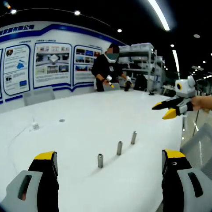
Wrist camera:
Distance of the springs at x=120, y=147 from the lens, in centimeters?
Roughly 28.4 centimeters.

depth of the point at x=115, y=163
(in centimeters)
Maybe 26.2 centimeters.

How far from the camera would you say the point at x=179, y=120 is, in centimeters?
It's roughly 54.1 centimeters from the lens.

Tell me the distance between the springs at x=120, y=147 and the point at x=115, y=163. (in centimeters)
roughly 5.5 centimeters

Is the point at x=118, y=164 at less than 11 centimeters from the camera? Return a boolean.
False

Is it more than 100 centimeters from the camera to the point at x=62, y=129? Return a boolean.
False

